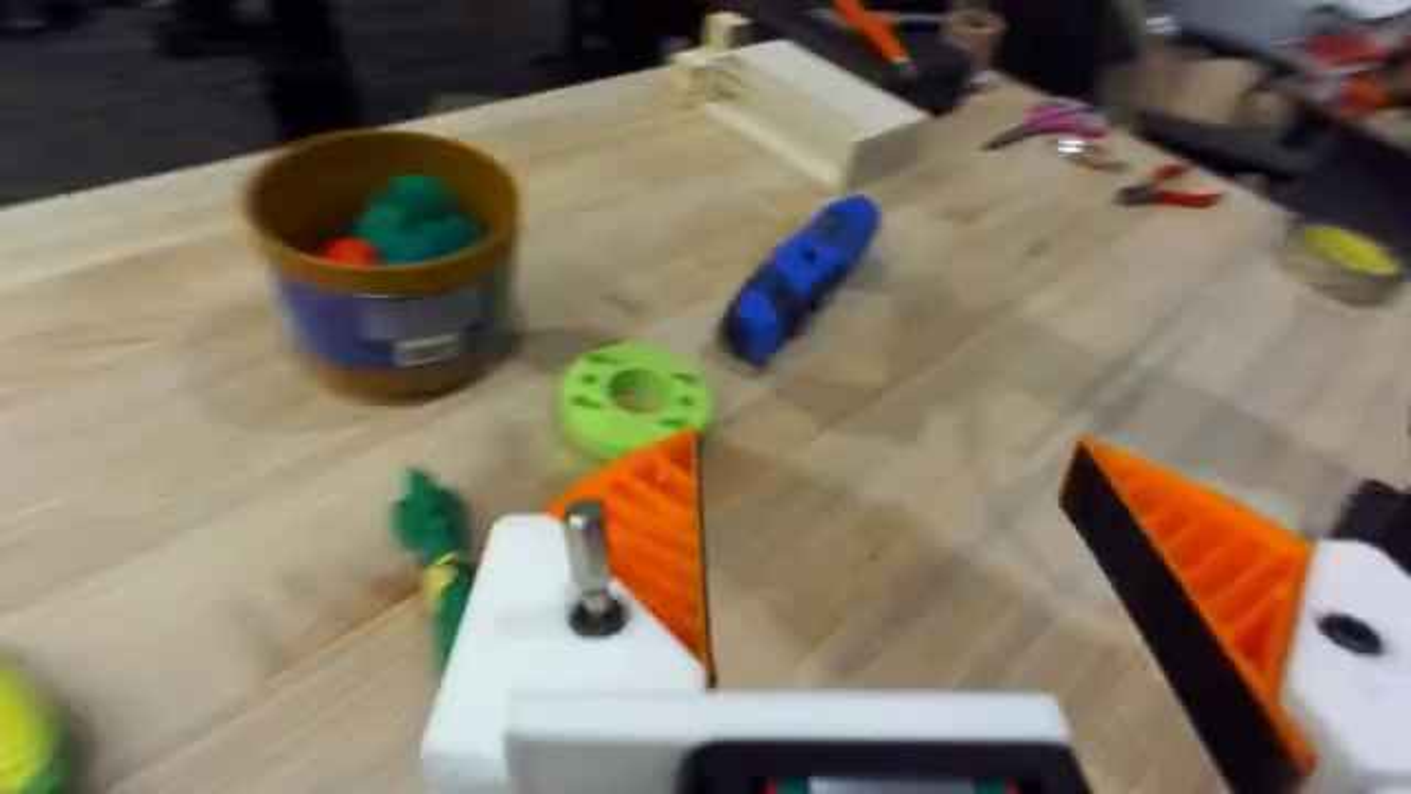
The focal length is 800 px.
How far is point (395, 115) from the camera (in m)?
2.362
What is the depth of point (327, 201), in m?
0.468
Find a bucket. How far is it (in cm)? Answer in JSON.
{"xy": [400, 327], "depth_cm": 40.7}
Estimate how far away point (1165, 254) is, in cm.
71.7
